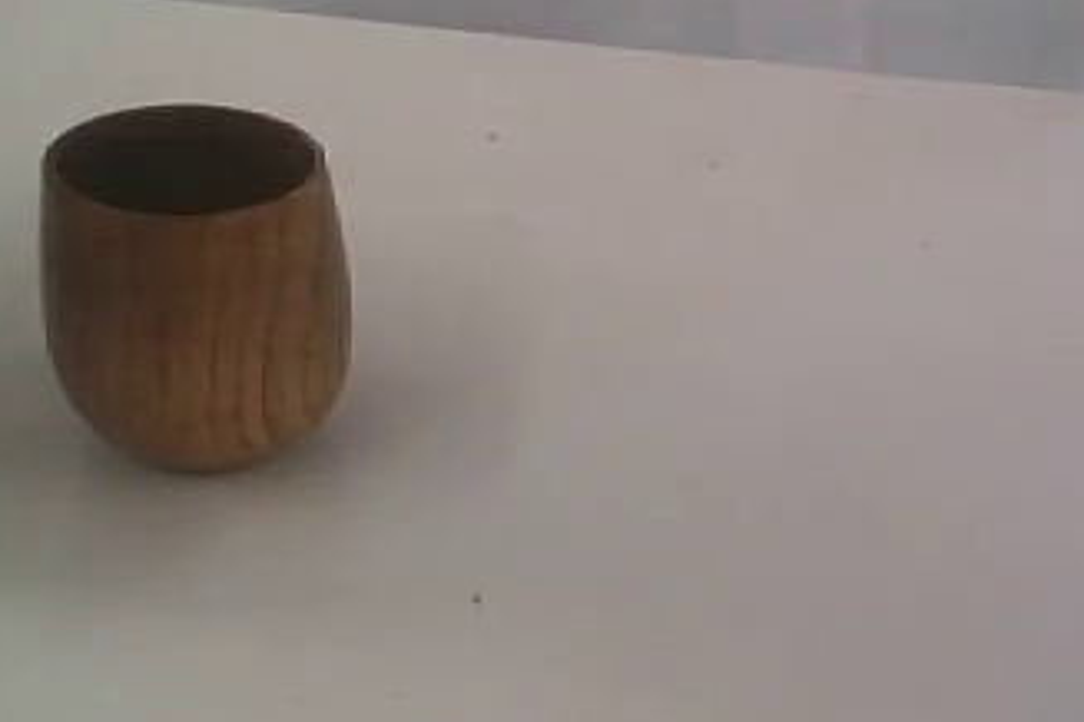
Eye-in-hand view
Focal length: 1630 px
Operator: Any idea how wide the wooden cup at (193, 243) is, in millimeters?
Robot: 79 mm.
